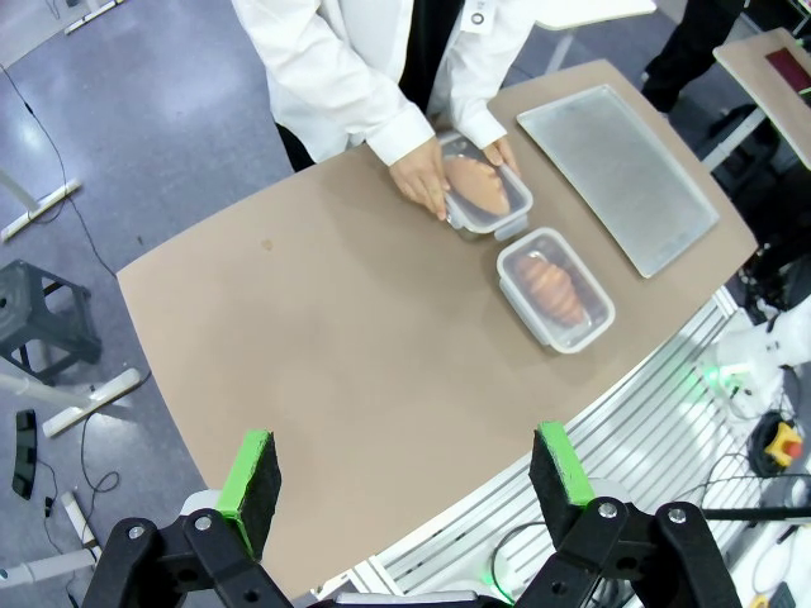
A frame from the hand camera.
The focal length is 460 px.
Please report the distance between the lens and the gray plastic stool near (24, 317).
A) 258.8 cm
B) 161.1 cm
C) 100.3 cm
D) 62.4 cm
C

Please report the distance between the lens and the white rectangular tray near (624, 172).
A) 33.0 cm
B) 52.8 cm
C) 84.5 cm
C

